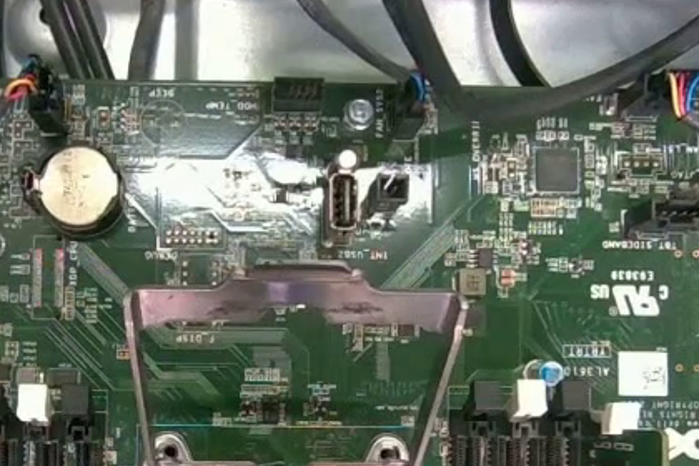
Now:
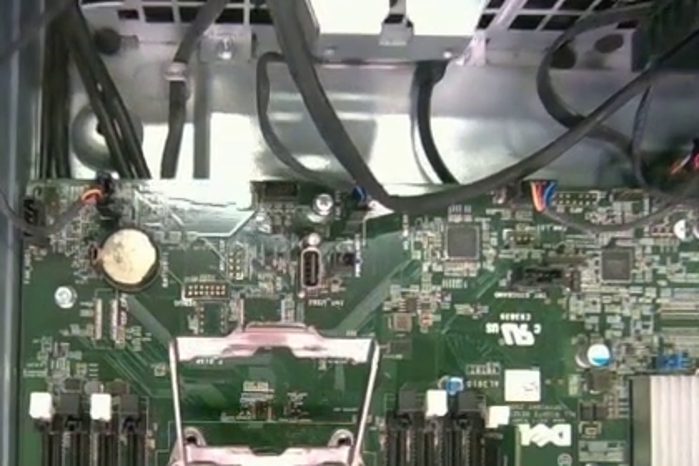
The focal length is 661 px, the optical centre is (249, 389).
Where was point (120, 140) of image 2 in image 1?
[72, 31]
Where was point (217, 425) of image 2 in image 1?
[206, 430]
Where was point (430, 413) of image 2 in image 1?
[520, 413]
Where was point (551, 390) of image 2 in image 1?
[684, 380]
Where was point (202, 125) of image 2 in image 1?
[187, 13]
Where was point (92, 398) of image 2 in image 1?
[20, 390]
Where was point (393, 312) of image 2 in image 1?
[459, 268]
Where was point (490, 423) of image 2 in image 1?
[610, 428]
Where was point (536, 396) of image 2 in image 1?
[663, 389]
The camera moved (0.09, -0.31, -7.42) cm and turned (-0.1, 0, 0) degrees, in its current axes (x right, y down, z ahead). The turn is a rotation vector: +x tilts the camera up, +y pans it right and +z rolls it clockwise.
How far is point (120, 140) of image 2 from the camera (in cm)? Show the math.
Same point in image 1: (72, 31)
Lens distortion: small
Without the rotation = (72, 31) rotated by (0.1, 0, 0) degrees = (72, 30)
Disparity in y = 30 − 140 = -110 px
Pixels from centre = 30 − 389 = -359 px
Depth = (focal length × move down − pixels from centre × move ahead) ÷ disparity = (661 × (-0.31) − (-359) × (-7.42)) ÷ (-110) = (-204.91 − 2663.78) ÷ (-110) = -2868.69 ÷ (-110) = 26.1 cm
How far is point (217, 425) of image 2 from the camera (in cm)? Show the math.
Same point in image 1: (206, 430)
Lens distortion: small
Without the rotation = (206, 430) rotated by (0.1, 0, 0) degrees = (206, 429)
Disparity in x = 206 − 217 = -11 px
Pixels from centre = 206 − 249 = -43 px
Depth = (focal length × move right − pixels from centre × move ahead) ÷ disparity = (661 × 0.09 − (-43) × (-7.42)) ÷ (-11) = (59.49 − 319.06) ÷ (-11) = -259.57 ÷ (-11) = 23.6 cm
